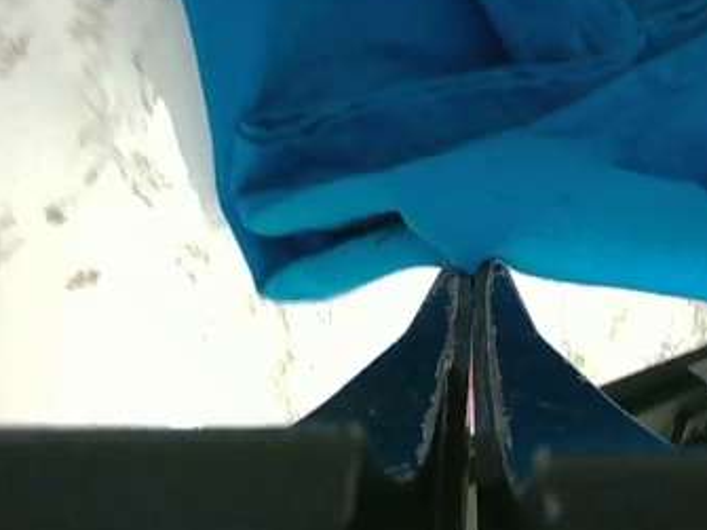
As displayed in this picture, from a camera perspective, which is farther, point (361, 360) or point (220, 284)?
point (361, 360)

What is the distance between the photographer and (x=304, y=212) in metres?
0.266

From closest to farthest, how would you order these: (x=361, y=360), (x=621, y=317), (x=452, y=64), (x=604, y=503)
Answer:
(x=604, y=503) → (x=452, y=64) → (x=361, y=360) → (x=621, y=317)

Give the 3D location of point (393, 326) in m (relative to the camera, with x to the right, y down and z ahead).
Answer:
(0.018, 0.026, 0.362)

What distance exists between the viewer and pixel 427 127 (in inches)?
11.20

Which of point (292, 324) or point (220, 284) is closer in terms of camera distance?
point (220, 284)

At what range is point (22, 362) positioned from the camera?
29.1cm

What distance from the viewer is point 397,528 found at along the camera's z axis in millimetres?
49

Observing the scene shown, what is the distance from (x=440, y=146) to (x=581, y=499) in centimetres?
26.1

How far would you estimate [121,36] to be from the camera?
0.247m

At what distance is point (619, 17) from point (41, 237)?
21.5 centimetres

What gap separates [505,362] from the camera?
97mm

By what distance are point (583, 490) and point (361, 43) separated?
256mm

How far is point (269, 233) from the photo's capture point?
0.279m

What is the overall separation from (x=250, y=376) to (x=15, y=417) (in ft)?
0.268

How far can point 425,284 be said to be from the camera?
14.10 inches

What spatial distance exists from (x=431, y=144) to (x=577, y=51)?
0.067 metres

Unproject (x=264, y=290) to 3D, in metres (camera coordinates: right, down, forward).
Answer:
(-0.031, 0.008, 0.306)

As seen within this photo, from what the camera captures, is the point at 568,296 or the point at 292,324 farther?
the point at 568,296

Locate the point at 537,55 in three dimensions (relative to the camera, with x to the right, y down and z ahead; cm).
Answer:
(6.7, -7.6, 29.1)

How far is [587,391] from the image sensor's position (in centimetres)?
8.9

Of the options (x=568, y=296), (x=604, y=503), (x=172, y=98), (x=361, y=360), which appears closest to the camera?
(x=604, y=503)
